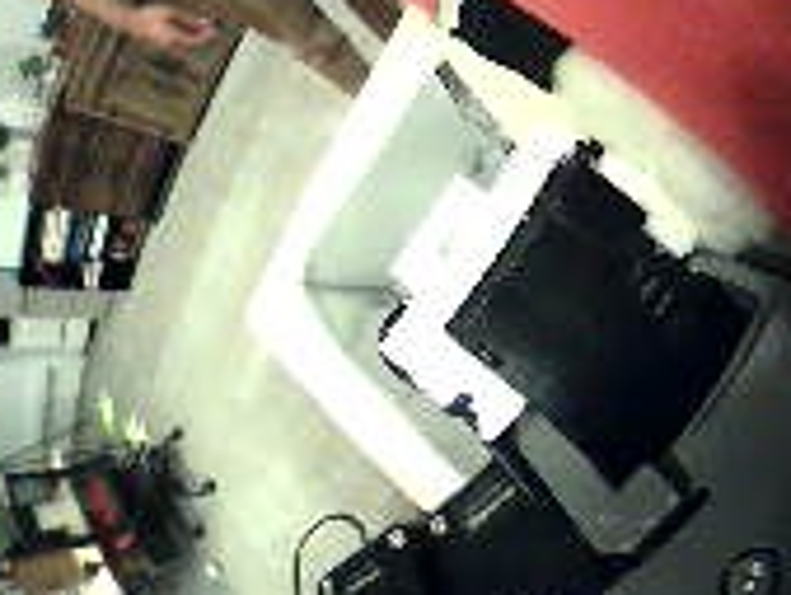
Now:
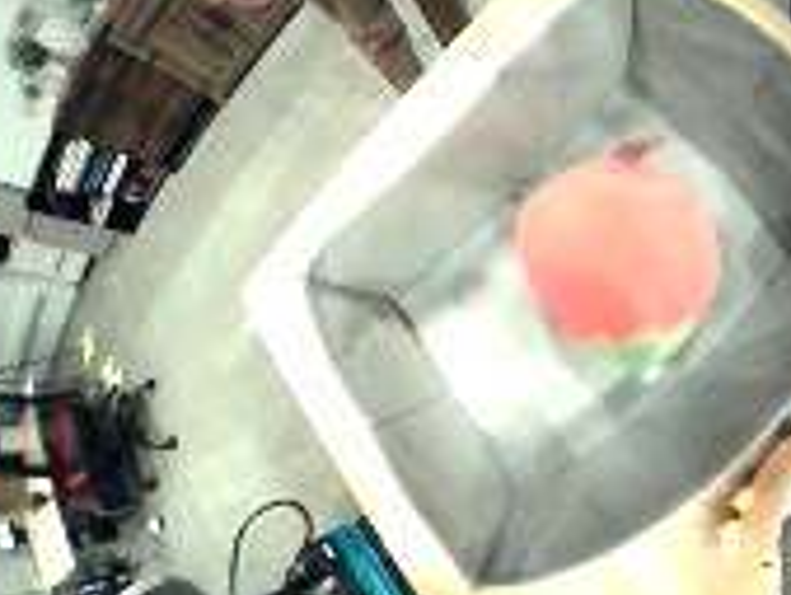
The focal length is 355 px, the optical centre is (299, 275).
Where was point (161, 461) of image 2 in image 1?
[203, 506]
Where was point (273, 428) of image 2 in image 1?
[307, 449]
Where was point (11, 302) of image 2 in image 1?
[23, 381]
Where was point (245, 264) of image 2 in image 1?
[244, 295]
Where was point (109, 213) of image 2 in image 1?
[101, 274]
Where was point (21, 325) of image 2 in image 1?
[36, 402]
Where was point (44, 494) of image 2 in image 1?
[94, 563]
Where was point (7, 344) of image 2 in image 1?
[26, 423]
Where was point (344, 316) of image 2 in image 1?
[348, 309]
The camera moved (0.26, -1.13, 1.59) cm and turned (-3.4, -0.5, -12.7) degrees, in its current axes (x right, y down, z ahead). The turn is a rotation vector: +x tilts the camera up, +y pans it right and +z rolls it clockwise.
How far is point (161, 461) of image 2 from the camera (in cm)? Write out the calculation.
Same point in image 1: (203, 506)
Lens distortion: too large to triangulate
Depth ≈ 191.5 cm
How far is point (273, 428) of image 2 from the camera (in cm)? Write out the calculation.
Same point in image 1: (307, 449)
Lens distortion: too large to triangulate
Depth ≈ 141.8 cm
